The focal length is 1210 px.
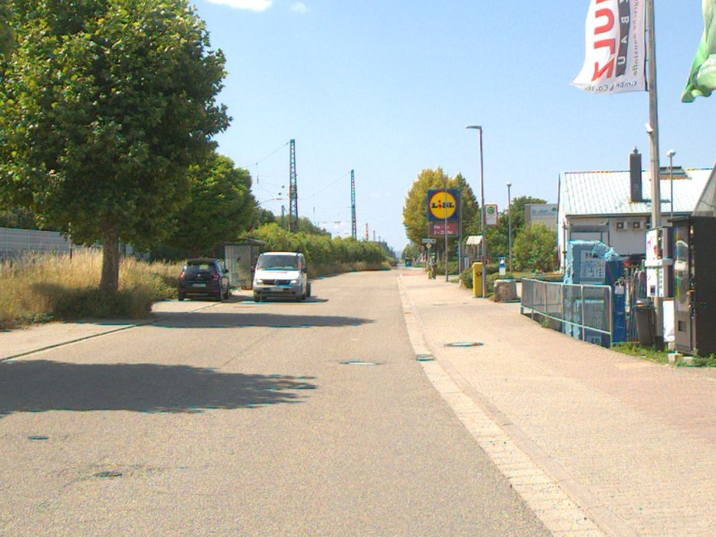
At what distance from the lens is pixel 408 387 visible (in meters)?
15.8

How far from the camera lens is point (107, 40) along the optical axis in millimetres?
31862

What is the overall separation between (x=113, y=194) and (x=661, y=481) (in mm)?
25445

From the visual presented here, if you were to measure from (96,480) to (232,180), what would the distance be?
42155 mm

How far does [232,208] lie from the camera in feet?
164

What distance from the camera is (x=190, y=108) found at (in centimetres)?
3293

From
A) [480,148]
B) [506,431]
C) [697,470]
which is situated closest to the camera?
[697,470]

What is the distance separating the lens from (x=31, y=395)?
581 inches

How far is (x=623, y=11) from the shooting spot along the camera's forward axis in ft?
66.3

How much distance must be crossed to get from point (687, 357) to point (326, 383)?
5097 mm

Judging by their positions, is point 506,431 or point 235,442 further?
point 506,431

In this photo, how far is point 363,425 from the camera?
471 inches

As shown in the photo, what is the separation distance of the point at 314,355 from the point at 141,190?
42.5ft

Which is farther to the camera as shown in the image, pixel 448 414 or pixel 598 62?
pixel 598 62

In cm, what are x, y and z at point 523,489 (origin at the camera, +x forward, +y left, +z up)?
(850, -116, -148)

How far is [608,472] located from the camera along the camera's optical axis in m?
8.81

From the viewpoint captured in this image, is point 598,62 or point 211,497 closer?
point 211,497

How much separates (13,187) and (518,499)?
2677 centimetres

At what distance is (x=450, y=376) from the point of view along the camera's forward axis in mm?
17308

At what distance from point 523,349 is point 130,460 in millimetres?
12698

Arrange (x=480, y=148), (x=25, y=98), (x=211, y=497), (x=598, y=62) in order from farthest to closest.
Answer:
1. (x=480, y=148)
2. (x=25, y=98)
3. (x=598, y=62)
4. (x=211, y=497)

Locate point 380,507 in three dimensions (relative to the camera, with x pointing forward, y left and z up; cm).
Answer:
(788, -15, -148)

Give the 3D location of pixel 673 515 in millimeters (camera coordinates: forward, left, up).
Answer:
(7358, -1923, -1434)
